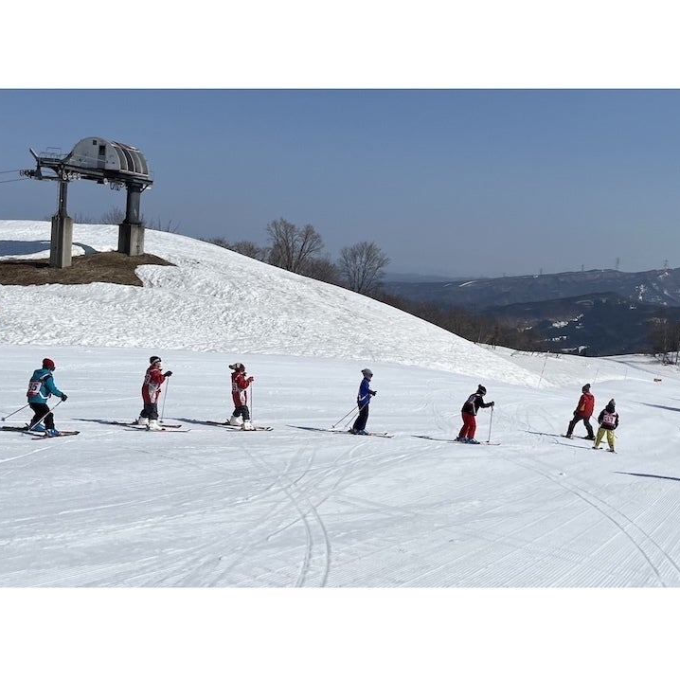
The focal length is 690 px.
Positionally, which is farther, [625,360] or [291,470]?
[625,360]

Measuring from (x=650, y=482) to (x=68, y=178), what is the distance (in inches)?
1210

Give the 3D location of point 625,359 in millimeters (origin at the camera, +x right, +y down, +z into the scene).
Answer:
(32018, 2178, 77998)

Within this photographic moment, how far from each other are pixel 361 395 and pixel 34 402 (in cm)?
741

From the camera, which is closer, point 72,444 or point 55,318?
point 72,444

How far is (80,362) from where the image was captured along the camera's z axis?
23448mm

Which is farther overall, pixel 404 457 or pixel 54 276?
pixel 54 276

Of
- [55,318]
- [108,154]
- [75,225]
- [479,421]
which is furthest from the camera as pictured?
[75,225]

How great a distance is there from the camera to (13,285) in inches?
1290

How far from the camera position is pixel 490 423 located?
19.6 metres

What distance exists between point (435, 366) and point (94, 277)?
700 inches

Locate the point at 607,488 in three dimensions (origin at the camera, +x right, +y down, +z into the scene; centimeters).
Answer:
(546, 302, 1419)

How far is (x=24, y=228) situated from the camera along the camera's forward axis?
1810 inches

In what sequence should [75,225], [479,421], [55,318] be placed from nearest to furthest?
[479,421] < [55,318] < [75,225]

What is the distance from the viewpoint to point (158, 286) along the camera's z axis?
119 ft

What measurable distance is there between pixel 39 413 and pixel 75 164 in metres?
25.1

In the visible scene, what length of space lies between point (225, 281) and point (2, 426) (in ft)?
83.4

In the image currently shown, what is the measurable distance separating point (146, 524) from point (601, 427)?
13315 mm

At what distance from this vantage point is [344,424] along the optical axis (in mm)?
18575

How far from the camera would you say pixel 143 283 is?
36.0 metres

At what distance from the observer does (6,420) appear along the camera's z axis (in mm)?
15067

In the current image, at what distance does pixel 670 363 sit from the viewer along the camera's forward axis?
251 feet

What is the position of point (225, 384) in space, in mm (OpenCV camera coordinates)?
(-3725, 1437, 22416)
